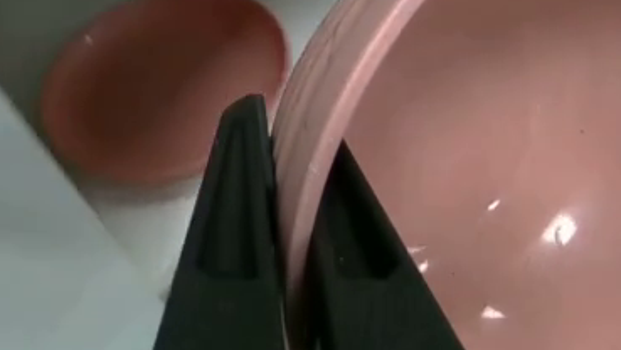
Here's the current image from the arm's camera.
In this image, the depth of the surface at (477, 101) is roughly 170 millimeters.
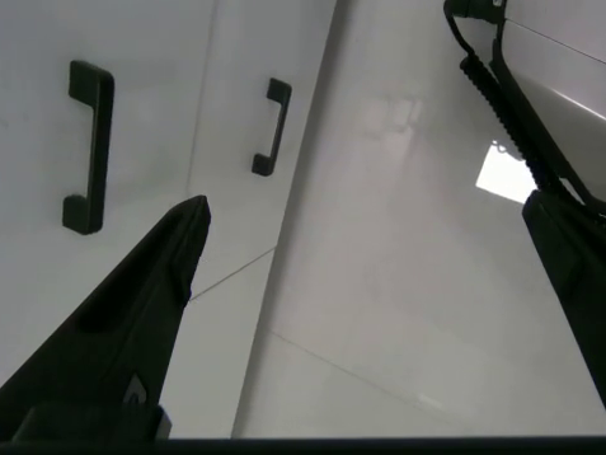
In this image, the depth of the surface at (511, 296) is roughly 580 millimeters.
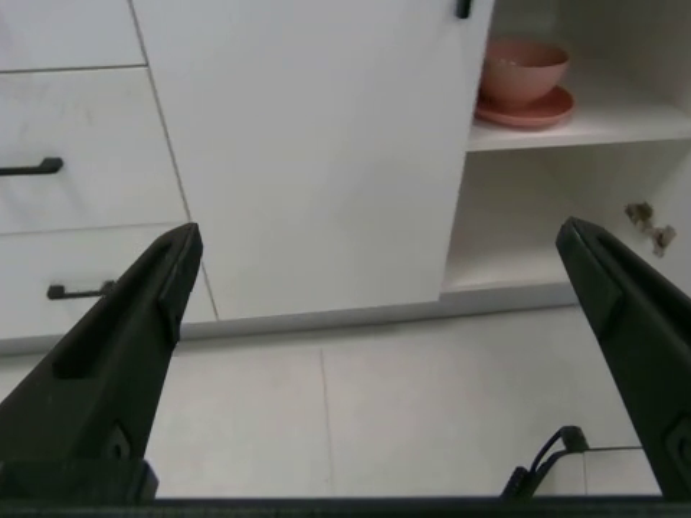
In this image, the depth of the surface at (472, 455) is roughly 751 millimeters.
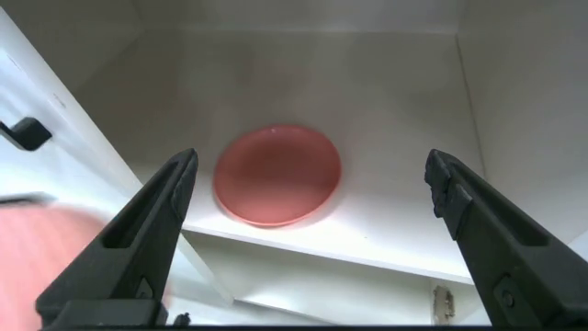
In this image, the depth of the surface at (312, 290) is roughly 578 millimeters.
